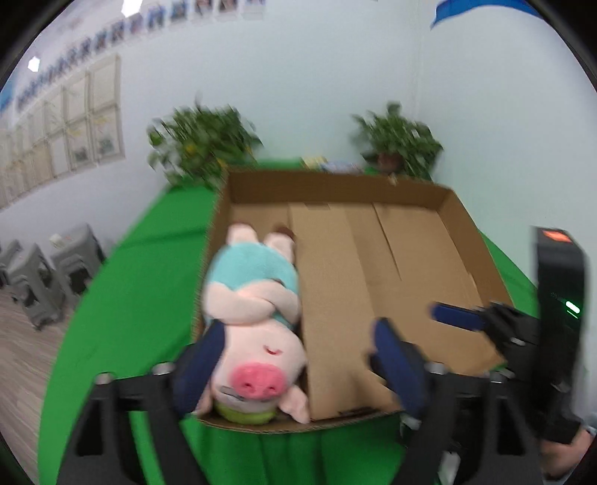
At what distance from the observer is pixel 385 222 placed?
459 mm

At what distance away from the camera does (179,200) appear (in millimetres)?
814

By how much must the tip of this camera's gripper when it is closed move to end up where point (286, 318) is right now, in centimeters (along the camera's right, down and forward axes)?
(-1.2, 3.3, 10.5)

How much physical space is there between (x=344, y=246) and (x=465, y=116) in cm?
103.4

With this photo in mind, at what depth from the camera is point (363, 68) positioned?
3.134 feet

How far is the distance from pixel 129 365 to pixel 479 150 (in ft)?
4.337

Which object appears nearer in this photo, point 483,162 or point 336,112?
point 483,162

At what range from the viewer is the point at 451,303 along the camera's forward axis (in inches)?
13.94

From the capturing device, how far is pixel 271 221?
1.398 ft

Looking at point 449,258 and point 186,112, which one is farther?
point 186,112

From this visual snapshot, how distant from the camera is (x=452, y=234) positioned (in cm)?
46.0

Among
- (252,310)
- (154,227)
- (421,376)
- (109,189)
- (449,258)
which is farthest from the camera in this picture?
(109,189)

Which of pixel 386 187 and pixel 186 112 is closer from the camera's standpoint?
pixel 386 187

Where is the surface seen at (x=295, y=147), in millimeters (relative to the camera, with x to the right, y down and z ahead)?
(-20, -643, 1282)

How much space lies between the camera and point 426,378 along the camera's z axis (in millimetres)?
65

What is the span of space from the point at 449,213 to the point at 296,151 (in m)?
1.050

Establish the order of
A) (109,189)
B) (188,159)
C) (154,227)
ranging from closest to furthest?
1. (154,227)
2. (188,159)
3. (109,189)

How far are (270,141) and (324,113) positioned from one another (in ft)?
1.194

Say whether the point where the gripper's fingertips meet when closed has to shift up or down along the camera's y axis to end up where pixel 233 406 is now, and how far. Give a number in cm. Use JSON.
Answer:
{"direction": "down", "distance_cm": 11.2}

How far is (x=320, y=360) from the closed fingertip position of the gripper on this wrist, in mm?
122

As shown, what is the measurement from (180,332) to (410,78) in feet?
5.321

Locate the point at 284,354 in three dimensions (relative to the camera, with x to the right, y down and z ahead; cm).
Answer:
(-1.3, 9.2, 19.7)

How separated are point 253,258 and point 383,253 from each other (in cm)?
26.5

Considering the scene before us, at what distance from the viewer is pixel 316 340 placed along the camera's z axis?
234 mm

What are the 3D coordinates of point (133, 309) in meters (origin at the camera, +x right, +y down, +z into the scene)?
(-0.333, 0.111, 0.366)

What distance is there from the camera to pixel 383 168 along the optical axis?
3.941 feet

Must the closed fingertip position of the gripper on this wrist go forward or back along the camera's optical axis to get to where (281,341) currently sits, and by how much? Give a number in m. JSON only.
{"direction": "forward", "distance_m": 0.070}
